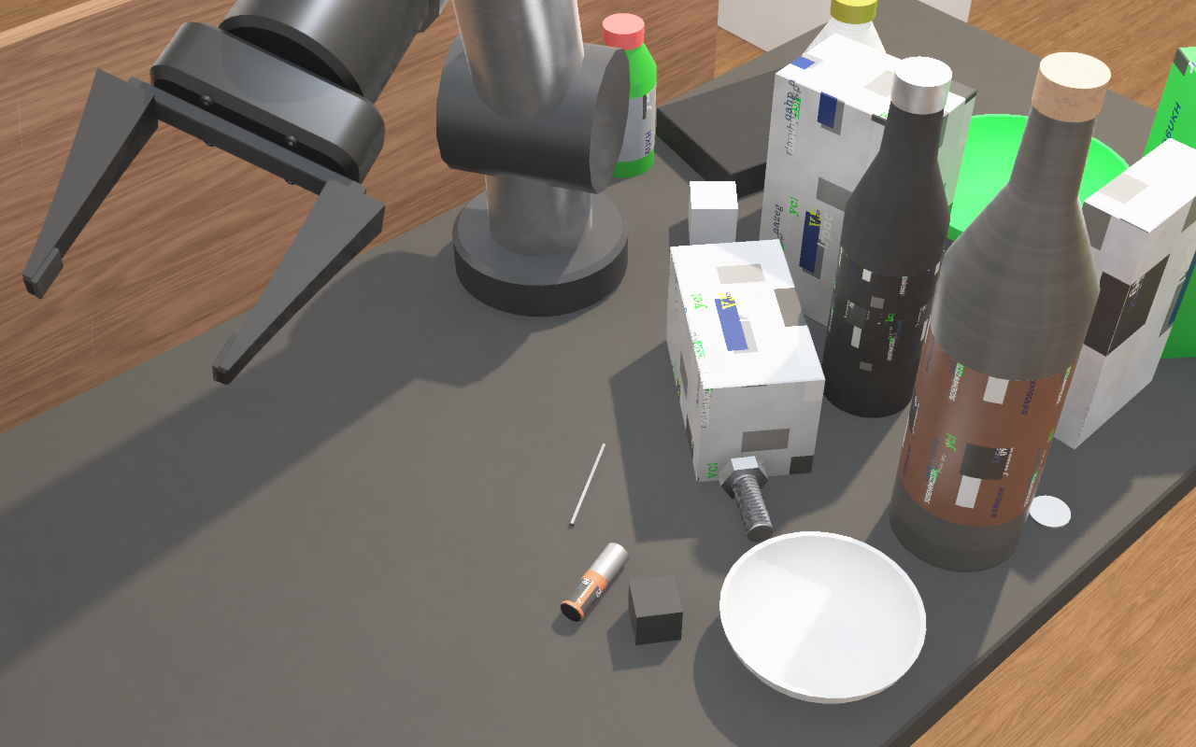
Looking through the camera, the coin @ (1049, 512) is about 32 inches away.
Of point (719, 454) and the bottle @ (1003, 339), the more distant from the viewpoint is point (719, 454).
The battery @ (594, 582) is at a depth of 30 inches.
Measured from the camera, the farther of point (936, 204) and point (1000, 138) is point (1000, 138).
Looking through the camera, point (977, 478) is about 29 inches away.
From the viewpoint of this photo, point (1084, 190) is 40 inches away.
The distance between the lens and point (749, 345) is 32 inches.
